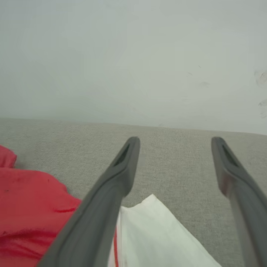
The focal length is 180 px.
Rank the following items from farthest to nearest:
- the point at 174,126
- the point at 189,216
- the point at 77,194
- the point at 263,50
the point at 174,126 → the point at 263,50 → the point at 77,194 → the point at 189,216

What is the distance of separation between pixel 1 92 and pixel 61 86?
221mm

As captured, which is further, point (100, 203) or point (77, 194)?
point (77, 194)

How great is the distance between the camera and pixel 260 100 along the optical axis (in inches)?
20.76

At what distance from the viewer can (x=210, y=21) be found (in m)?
0.46

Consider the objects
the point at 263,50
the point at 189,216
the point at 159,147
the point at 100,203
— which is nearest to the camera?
the point at 100,203

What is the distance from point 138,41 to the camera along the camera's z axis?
533 millimetres

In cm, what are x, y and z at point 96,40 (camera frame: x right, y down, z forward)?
(-10.7, -27.3, 55.8)

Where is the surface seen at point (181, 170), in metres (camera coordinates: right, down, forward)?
(0.078, 0.061, 0.289)

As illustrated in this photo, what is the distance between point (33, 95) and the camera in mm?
687

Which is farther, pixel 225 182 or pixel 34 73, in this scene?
pixel 34 73

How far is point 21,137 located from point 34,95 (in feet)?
1.07

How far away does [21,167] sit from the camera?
12.66 inches

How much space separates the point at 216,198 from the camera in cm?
23.6

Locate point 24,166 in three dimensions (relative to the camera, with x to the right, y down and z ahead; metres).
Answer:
(-0.168, 0.052, 0.323)

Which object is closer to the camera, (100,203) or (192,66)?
(100,203)

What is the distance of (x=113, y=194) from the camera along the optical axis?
0.08m

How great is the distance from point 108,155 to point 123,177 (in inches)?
9.92

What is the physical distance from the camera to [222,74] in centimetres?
52.0

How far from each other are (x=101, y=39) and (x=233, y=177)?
0.58 m

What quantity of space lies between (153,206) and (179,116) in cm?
44.4

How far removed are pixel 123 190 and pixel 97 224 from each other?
0.02m

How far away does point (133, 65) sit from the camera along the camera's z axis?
56.7 cm
